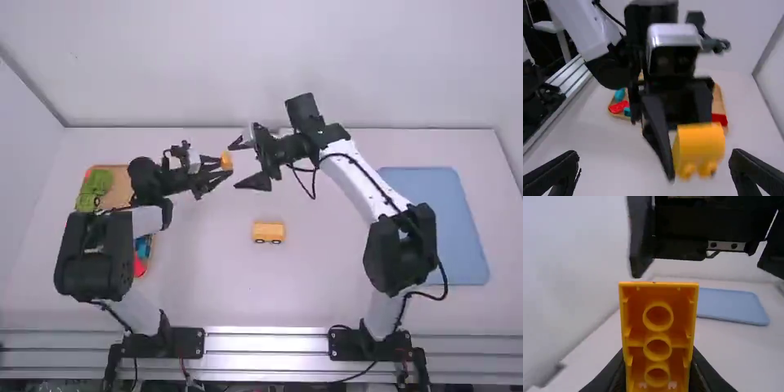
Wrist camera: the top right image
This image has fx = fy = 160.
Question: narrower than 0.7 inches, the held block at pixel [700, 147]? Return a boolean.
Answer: False

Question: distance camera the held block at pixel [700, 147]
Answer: 4.2 inches.

